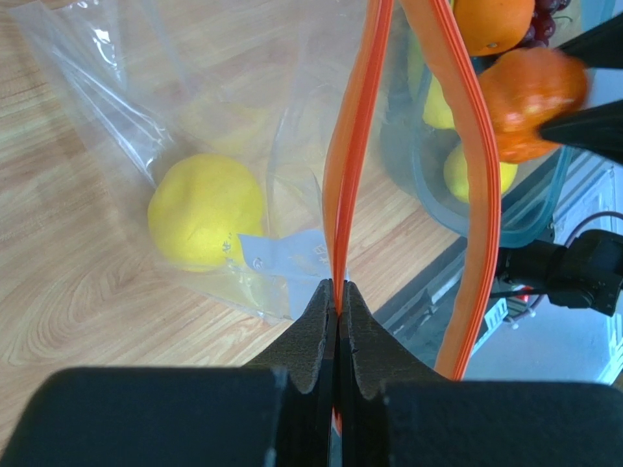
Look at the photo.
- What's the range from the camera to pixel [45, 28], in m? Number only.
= 0.247
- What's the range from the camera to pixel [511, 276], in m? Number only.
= 0.527
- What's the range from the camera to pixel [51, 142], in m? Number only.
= 0.259
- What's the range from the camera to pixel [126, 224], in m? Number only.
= 0.290
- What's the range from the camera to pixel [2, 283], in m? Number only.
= 0.259
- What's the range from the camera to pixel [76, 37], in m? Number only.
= 0.255
